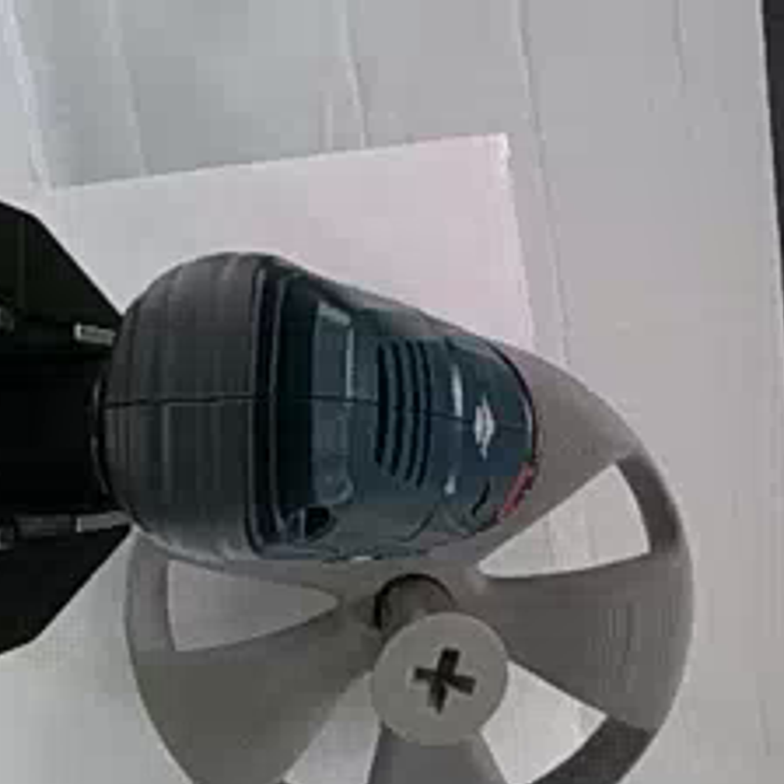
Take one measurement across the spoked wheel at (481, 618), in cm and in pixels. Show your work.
True span: about 27.9 cm
Endpoints: (194, 776), (676, 512)
Span in pixels = sqrt((676 - 194)^2 + (776 - 512)^2) = 550 px
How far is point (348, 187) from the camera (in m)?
0.436
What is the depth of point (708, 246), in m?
1.090
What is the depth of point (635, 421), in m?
1.097
